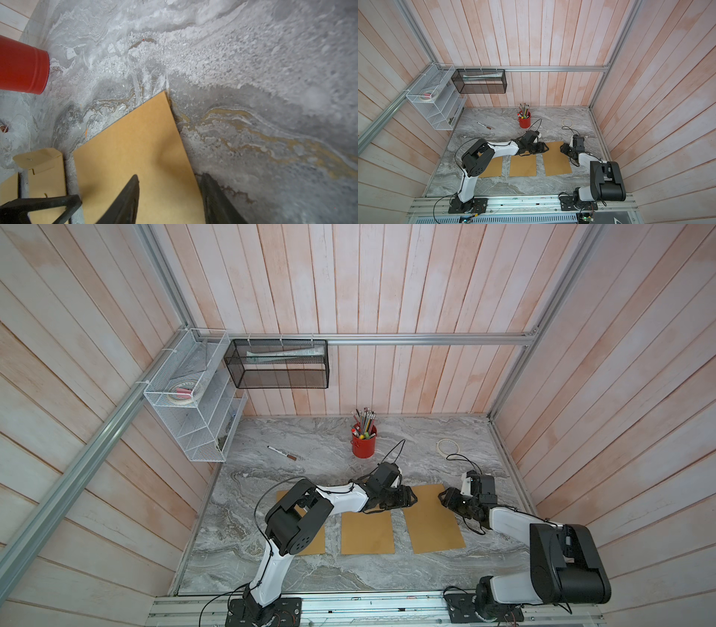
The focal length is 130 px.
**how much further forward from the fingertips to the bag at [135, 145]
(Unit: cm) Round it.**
About 4 cm.

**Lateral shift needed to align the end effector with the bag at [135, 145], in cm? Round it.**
Probably 4 cm left.

